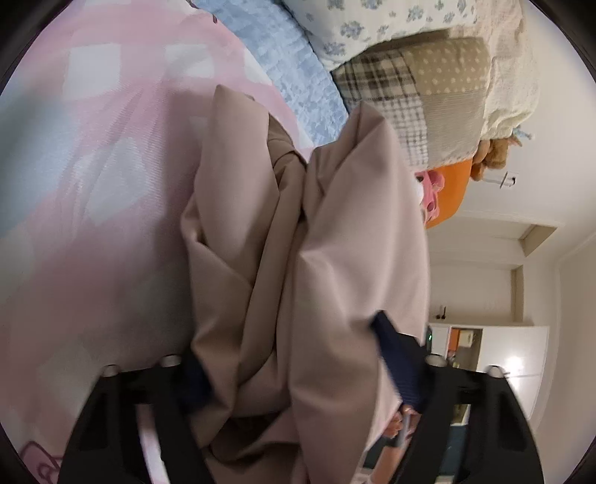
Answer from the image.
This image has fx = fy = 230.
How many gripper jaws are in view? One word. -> Two
What's the camera depth reading for the pink checked bed cover @ (x=111, y=168) in millimetres? -> 73 millimeters.
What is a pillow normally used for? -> Resting your head on
Please report the distance between the lens and the spot at pixel (x=148, y=373). (in millimetres) -> 63 millimeters.
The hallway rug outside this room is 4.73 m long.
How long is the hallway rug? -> 4.73 m
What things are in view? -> A crumpled beige cloth, a pink checked bed cover, pillows, some plush toys and a dark gripper are in view.
